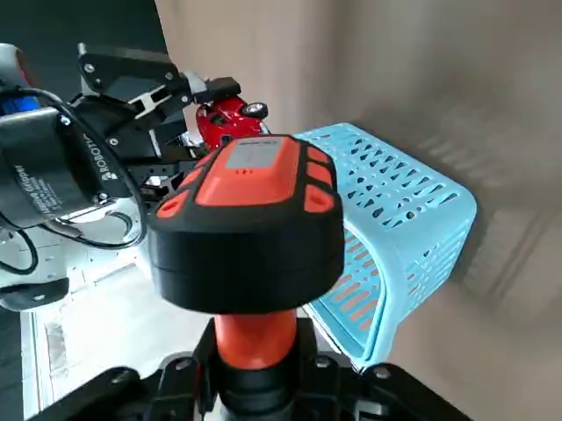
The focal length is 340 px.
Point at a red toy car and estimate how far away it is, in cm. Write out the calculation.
Pixel: (229, 118)
Opposite edges: (198, 130), (267, 108)
Size in pixels = sqrt((267 - 198)^2 + (130 - 108)^2) = 72 px
Real size ≈ 5.8 cm
Distance from the camera = focal length * real size / size in pixels = 340 * 5.8 / 72 = 27.4 cm
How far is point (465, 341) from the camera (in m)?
0.523
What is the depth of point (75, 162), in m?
0.239
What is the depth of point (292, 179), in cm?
12.4
